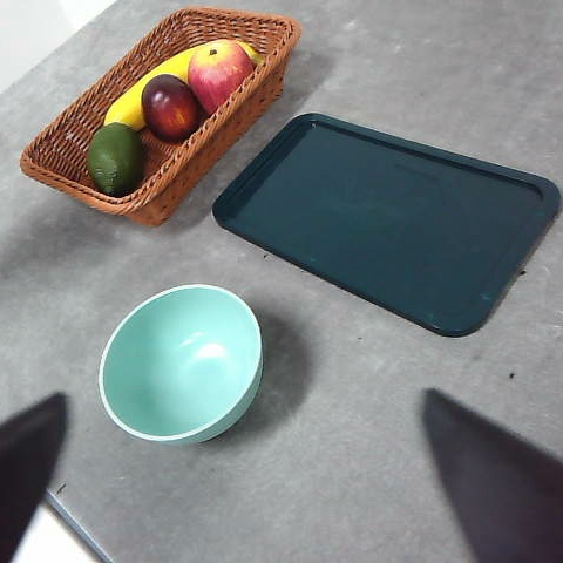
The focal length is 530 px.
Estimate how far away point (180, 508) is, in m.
0.365
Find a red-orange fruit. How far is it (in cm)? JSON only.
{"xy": [221, 73], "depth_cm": 53.7}
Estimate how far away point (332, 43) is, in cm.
62.8
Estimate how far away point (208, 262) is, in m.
0.488
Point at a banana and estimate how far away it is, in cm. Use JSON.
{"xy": [129, 104], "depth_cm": 58.3}
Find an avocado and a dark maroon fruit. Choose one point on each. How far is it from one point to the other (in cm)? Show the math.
Avocado: at (117, 155), depth ≈ 52.8 cm
Dark maroon fruit: at (170, 104), depth ≈ 54.8 cm
Gap across the image ≈ 7.6 cm
Depth gap = 54.8 - 52.8 = 2.0 cm
Straight-line distance = √(gap across the image² + depth gap²) = √(7.6² + 2.0²) = 7.9 cm
